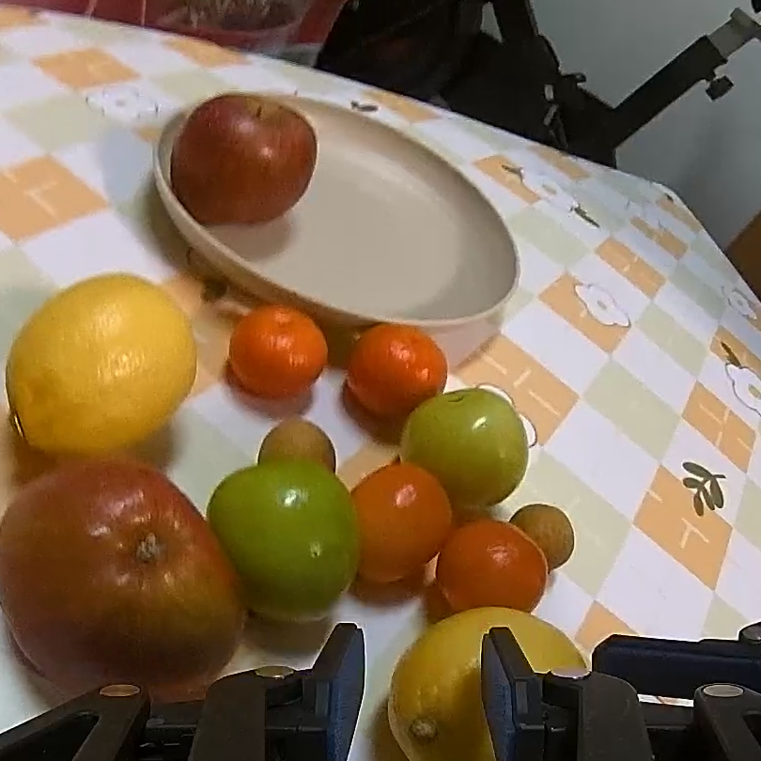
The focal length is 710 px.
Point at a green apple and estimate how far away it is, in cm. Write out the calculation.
Pixel: (467, 437)
Edges: (423, 402), (517, 484)
Span in the image = sqrt((517 - 423)^2 + (484 - 402)^2) = 125 px
Real span: about 4.5 cm
Distance = focal length * real span / span in the image = 710 * 4.5 / 125 = 25.6 cm
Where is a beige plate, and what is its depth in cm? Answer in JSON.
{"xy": [388, 233], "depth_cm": 36.0}
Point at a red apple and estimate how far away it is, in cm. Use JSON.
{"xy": [242, 152], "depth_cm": 26.6}
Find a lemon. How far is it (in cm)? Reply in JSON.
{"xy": [101, 364], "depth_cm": 18.2}
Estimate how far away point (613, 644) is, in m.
0.201
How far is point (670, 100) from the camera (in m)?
1.070
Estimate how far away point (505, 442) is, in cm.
24.9
